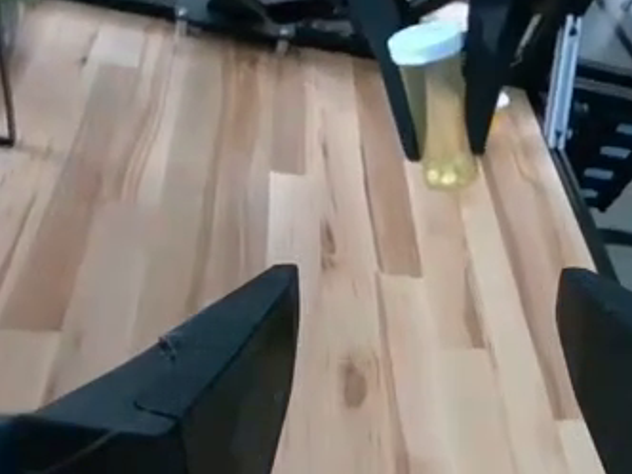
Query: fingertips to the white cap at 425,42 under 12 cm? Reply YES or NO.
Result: NO
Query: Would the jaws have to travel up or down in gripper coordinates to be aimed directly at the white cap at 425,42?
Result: up
